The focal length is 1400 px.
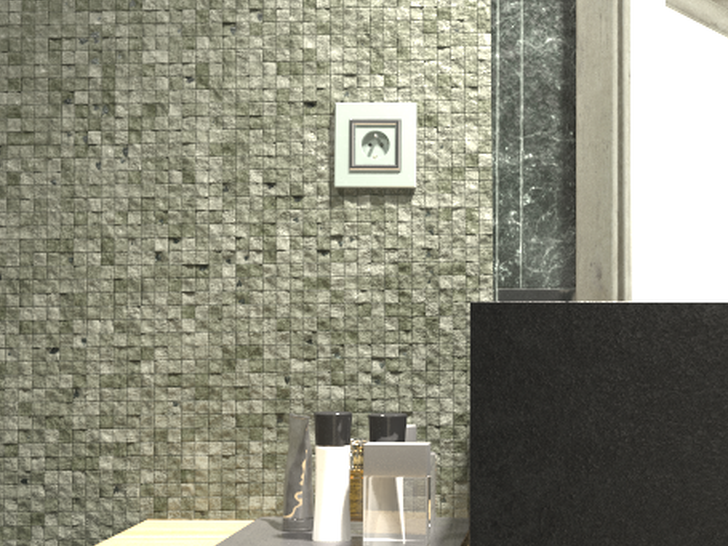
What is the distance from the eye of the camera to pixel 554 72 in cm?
210

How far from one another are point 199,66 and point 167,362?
45cm

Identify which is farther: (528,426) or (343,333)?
(343,333)

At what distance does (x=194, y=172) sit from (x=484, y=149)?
44cm

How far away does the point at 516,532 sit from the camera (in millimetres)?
1476

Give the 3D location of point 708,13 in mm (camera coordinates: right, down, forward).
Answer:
(510, -385, 2022)

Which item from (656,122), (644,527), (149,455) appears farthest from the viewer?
(149,455)

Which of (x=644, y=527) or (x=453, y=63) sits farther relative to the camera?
(x=453, y=63)

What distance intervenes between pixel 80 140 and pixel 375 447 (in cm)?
71

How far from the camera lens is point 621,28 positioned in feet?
6.69

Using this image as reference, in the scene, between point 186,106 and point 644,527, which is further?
point 186,106

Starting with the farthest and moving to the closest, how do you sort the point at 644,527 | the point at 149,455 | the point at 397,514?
1. the point at 397,514
2. the point at 149,455
3. the point at 644,527

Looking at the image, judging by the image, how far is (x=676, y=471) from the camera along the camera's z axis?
145cm

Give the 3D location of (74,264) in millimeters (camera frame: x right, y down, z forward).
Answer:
(-430, -13, 2192)

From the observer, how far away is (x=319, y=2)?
2.15m

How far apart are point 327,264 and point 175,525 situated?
0.44 metres

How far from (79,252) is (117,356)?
0.55ft

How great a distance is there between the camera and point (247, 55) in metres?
2.16

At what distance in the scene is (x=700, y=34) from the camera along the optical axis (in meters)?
2.02

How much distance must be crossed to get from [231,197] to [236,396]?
30cm

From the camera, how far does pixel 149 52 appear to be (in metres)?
2.19

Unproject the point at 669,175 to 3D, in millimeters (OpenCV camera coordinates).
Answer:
(451, -144, 2025)

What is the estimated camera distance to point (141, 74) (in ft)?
7.18
